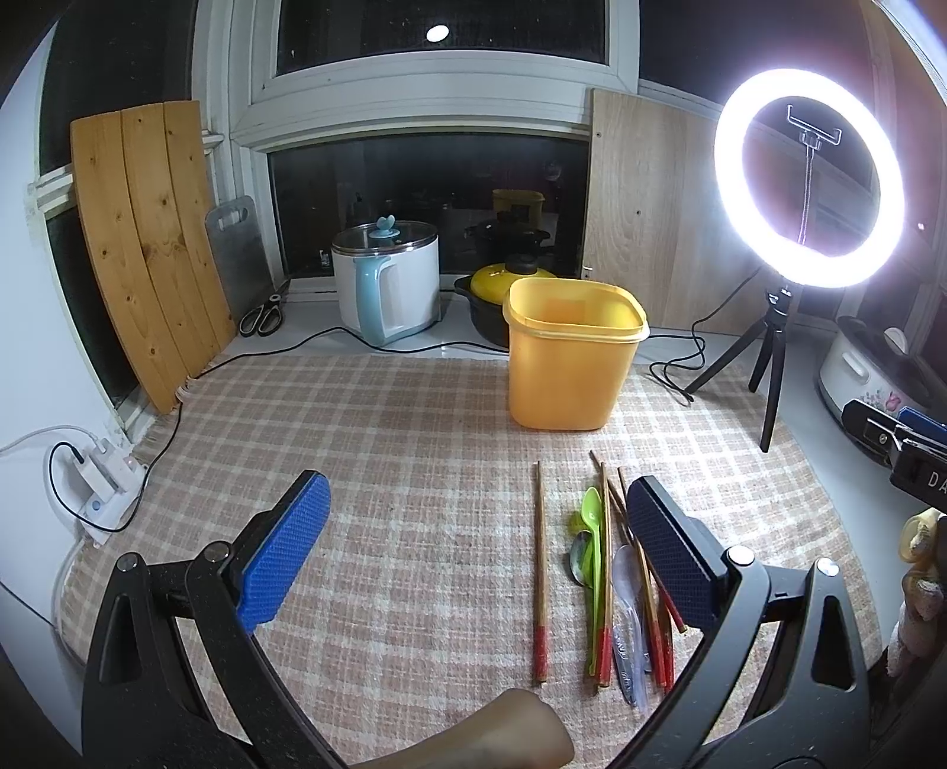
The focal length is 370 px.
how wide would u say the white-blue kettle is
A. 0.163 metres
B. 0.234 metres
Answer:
A. 0.163 metres
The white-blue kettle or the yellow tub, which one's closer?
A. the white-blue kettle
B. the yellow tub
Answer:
B. the yellow tub
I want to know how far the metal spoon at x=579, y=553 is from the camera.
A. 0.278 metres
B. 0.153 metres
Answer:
A. 0.278 metres
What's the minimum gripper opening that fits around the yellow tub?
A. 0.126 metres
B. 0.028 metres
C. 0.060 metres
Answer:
A. 0.126 metres
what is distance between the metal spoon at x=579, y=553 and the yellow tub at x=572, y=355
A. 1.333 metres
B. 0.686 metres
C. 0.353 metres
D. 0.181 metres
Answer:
D. 0.181 metres
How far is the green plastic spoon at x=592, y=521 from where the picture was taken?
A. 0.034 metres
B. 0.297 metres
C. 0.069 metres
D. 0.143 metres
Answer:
B. 0.297 metres
